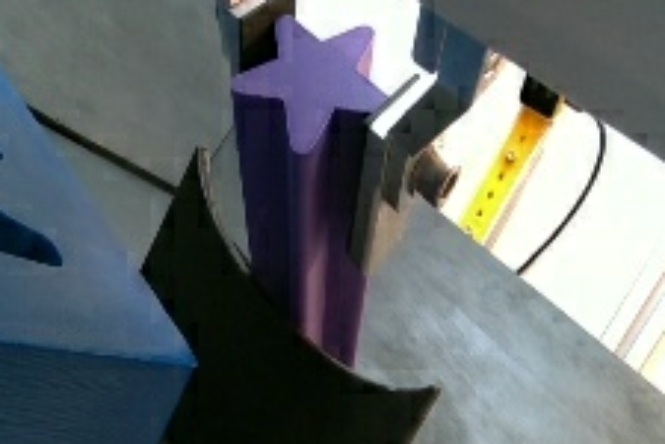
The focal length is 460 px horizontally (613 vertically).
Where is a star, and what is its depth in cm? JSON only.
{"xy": [314, 78], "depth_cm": 12.1}
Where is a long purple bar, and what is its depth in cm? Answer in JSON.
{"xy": [299, 116], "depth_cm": 11.5}
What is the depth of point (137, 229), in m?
0.335
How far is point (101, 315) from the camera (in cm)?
9.8
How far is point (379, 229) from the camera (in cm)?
11.6
